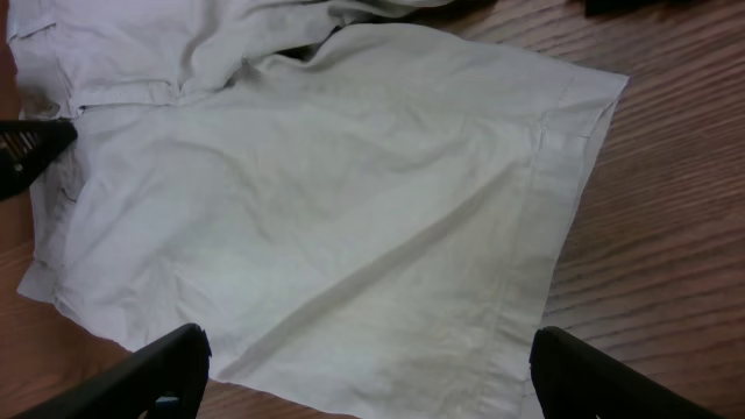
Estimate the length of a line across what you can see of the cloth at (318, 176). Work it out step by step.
Physical size ≈ 31.0 cm
Edges: (263, 390), (358, 25)
Apparent size = √((358 - 263)² + (390 - 25)²) = 377 px
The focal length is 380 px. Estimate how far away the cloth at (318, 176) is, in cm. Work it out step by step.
Distance = focal length × physical size / apparent size = 380 × 31.0 / 377 = 31.2 cm
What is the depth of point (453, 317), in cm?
26.5
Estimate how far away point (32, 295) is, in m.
0.449
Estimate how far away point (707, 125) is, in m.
0.203
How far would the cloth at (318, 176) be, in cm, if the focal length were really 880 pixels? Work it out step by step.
Distance = focal length × physical size / apparent size = 880 × 31.0 / 377 = 72.4 cm
